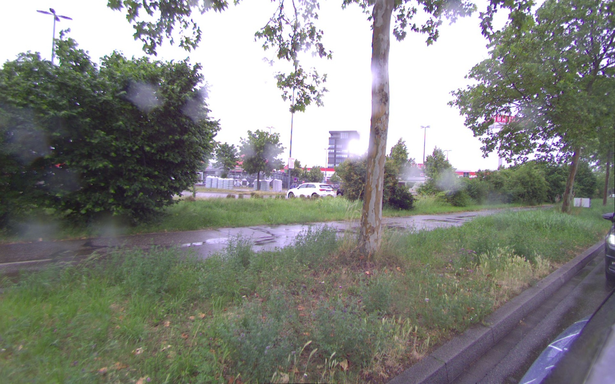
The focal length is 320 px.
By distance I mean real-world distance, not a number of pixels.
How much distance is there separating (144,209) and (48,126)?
120 inches

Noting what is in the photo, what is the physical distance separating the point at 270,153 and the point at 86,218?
2839cm

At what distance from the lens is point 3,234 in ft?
23.4

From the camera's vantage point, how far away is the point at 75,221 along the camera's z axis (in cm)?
830

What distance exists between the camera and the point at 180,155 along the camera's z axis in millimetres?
9017

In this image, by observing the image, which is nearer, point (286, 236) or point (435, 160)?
point (286, 236)

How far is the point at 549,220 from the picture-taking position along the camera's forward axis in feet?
33.8

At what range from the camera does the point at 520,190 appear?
31172mm

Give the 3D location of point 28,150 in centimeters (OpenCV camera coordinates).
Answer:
(-653, -86, 755)

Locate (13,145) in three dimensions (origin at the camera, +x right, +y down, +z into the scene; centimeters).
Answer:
(-673, -95, 740)

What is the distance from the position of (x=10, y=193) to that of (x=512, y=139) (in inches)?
758

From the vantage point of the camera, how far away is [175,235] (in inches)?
327

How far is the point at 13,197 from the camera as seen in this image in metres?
7.35

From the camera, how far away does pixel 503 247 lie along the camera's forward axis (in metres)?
6.91

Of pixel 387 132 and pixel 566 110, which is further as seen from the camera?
pixel 566 110

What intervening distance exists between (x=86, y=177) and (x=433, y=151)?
3681cm

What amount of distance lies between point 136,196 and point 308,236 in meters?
4.70

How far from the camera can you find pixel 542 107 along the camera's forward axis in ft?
46.7

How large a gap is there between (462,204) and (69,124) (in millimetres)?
23055

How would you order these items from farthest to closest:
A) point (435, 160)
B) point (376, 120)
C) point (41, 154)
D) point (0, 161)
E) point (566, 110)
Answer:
point (435, 160), point (566, 110), point (41, 154), point (0, 161), point (376, 120)

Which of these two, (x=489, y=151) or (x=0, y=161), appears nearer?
(x=0, y=161)

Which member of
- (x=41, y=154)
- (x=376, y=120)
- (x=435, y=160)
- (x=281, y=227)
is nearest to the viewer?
(x=376, y=120)

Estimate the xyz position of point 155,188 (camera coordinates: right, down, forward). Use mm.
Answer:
(-4027, -10, 8646)
